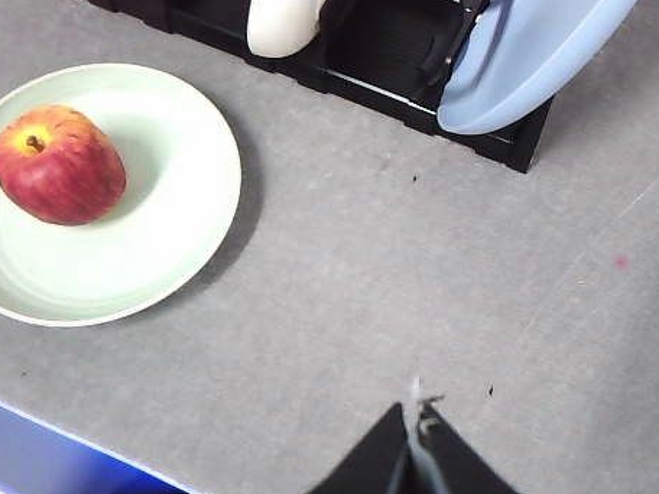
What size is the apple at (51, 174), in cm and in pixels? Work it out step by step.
Real size: about 7.0 cm
Edges: (18, 208), (99, 127)
Apparent size = sqrt((99 - 18)^2 + (208 - 127)^2) = 115 px
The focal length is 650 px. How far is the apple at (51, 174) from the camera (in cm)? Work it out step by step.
Distance from the camera = focal length * real size / apparent size = 650 * 7.0 / 115 = 39.6 cm
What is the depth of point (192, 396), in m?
0.420
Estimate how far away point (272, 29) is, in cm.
39.9
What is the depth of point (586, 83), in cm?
51.1
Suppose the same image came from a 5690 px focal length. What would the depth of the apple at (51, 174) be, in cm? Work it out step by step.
Distance from the camera = focal length * real size / apparent size = 5690 * 7.0 / 115 = 346.3 cm
